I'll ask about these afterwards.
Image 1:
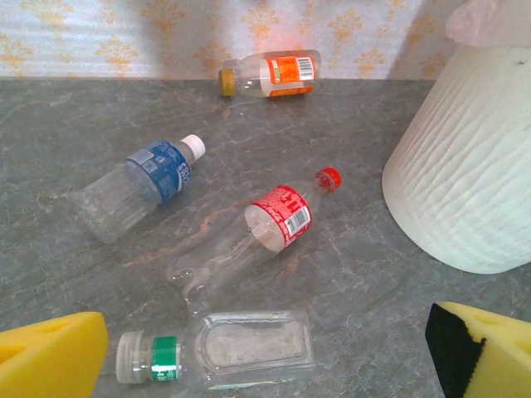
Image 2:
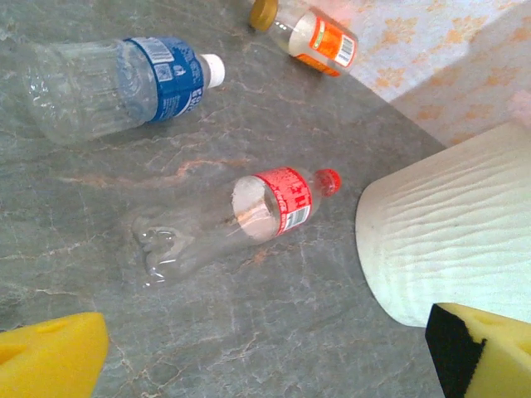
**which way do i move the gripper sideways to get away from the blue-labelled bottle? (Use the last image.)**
right

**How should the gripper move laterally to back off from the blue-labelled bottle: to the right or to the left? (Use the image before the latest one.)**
right

